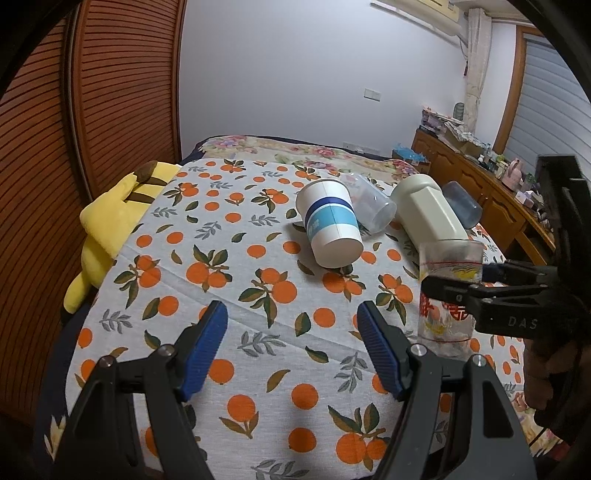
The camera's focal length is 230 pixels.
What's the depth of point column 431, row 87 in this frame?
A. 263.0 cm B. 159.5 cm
B
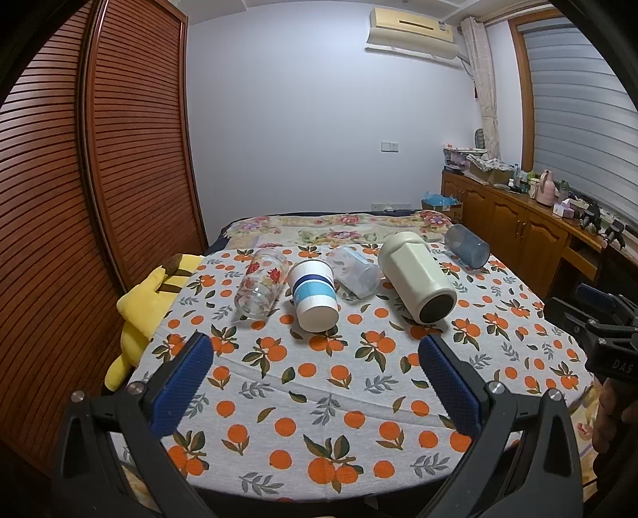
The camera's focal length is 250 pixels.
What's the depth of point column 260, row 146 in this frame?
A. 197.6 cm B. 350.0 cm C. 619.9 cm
A
